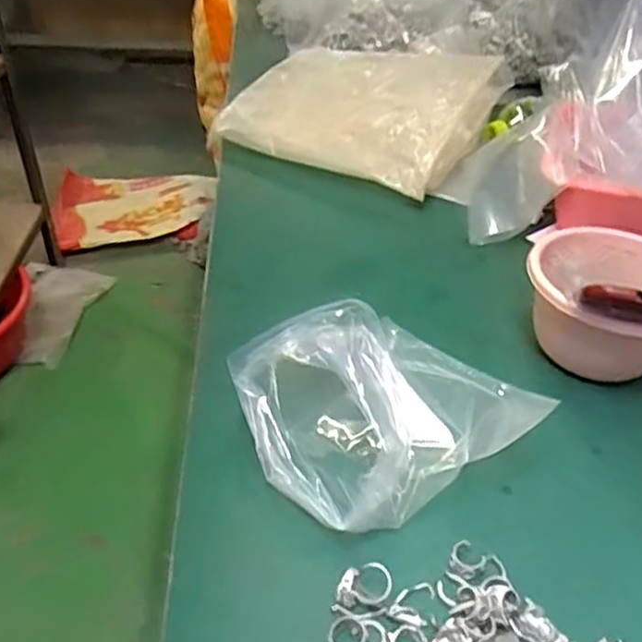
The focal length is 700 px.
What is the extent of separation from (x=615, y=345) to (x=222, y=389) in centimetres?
32.5

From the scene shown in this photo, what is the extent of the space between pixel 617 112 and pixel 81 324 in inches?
49.99

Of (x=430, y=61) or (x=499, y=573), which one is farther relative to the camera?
(x=430, y=61)

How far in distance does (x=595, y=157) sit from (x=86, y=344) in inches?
47.04

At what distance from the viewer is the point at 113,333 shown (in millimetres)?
1647

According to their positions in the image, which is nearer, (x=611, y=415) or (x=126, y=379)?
(x=611, y=415)

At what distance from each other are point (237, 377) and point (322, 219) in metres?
0.320

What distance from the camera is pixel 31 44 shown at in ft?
8.143

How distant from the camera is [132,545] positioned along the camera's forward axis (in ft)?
4.290

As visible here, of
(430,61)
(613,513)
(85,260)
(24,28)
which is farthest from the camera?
(24,28)

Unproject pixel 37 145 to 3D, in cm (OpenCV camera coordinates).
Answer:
(-82.1, -50.8, 201.5)

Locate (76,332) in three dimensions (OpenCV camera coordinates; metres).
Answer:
(-0.574, 0.026, 1.632)

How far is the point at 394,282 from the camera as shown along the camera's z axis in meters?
0.712

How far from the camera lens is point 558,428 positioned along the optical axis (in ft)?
1.822

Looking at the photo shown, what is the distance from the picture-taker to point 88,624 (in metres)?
1.247

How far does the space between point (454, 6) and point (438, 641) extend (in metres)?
0.942

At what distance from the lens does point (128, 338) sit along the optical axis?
164.3 centimetres

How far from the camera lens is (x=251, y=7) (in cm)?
127.1

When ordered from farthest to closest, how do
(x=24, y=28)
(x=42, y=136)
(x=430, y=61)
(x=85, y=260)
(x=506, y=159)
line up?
(x=24, y=28)
(x=42, y=136)
(x=85, y=260)
(x=430, y=61)
(x=506, y=159)

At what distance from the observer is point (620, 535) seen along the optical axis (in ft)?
1.617

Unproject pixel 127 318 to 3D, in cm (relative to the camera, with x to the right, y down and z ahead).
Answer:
(-47.4, -0.7, 170.2)

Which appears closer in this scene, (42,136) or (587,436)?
(587,436)

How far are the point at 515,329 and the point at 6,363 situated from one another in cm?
121.0
